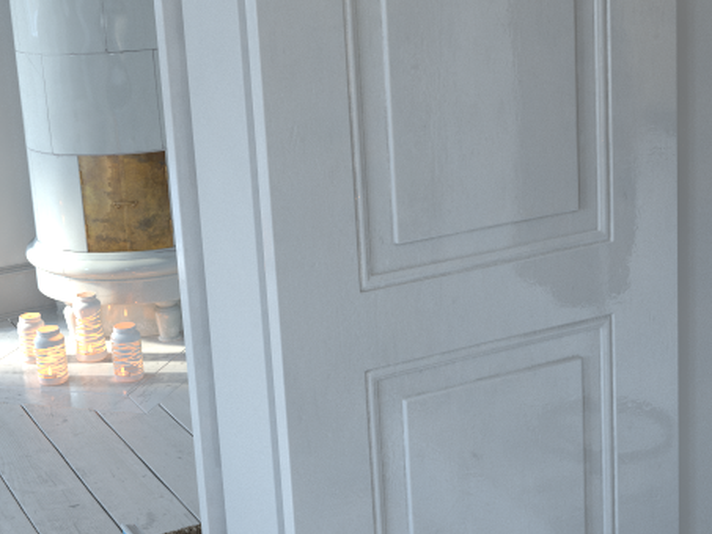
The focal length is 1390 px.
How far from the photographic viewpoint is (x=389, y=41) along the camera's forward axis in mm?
1821

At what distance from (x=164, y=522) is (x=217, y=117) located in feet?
5.11

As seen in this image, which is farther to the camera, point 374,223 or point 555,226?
point 555,226

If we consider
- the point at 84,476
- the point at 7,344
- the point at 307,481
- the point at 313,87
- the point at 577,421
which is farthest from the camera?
the point at 7,344

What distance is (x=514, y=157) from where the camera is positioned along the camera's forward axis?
1.95m

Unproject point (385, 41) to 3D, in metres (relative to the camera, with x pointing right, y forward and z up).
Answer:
(0.04, 1.82, 0.30)

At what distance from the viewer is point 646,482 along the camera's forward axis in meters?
2.20

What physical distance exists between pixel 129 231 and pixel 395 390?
2.57 metres

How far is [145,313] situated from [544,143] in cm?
277

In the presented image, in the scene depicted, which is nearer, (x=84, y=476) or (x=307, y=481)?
(x=307, y=481)

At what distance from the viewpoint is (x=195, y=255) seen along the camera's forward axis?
7.07ft

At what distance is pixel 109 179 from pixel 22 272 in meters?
0.70

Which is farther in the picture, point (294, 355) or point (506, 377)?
point (506, 377)

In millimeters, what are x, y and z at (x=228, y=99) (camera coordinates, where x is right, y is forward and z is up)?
(-174, 1893, 228)

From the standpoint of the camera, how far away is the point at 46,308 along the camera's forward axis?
4.92 m

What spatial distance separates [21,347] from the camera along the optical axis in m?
4.39

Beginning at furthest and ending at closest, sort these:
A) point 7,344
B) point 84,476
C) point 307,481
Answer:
point 7,344
point 84,476
point 307,481

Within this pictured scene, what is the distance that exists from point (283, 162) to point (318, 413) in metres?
0.35

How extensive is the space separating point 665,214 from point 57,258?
277 centimetres

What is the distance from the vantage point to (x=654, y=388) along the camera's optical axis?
2.16m

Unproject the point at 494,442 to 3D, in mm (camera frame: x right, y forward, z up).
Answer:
(202, 2044, -255)

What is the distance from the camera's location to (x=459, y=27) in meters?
1.87

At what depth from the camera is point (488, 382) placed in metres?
2.02
